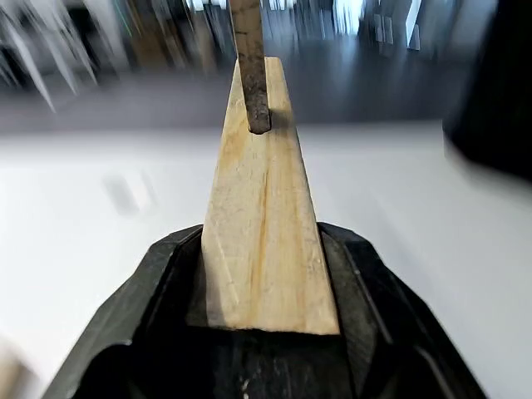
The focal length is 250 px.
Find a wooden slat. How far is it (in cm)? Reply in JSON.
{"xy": [267, 276], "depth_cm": 7.4}
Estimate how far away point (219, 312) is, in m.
0.069
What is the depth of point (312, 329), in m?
0.066
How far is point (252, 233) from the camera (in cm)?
8.4
